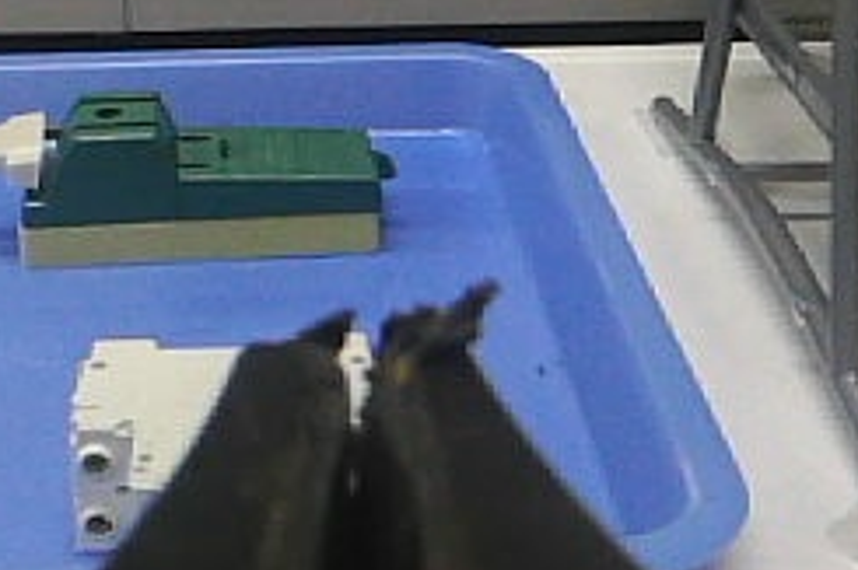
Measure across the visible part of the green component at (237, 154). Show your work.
True size ≈ 11.2 cm
Endpoints: (44, 164), (373, 147)
Size in the image = √((373 - 44)² + (164 - 147)²) = 329 px
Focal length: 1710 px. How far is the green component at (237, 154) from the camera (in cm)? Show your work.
Distance from the camera = focal length × true size / size in the image = 1710 × 11.2 / 329 = 58.2 cm
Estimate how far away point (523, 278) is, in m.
0.561
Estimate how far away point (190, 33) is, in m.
0.763
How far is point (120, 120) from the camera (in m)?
0.568
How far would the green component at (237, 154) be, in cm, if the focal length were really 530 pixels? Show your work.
Distance from the camera = focal length × true size / size in the image = 530 × 11.2 / 329 = 18.0 cm
